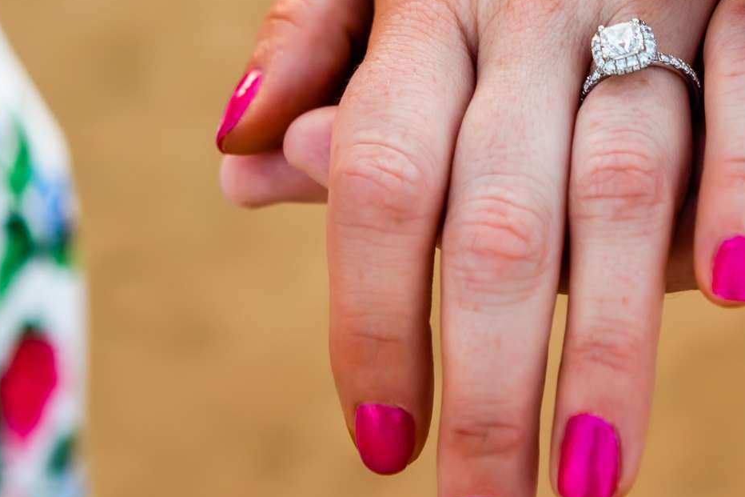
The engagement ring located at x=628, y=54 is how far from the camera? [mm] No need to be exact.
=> 341 mm
